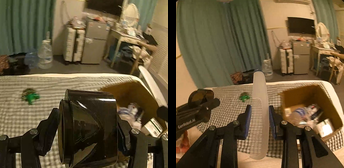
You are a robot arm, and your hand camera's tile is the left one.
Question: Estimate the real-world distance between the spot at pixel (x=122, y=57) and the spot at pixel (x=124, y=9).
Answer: 1.02 m

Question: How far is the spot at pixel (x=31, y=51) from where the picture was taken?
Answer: 1.83 m

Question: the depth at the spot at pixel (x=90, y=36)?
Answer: 1.65 m

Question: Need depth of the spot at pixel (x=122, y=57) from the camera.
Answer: 1.94 m

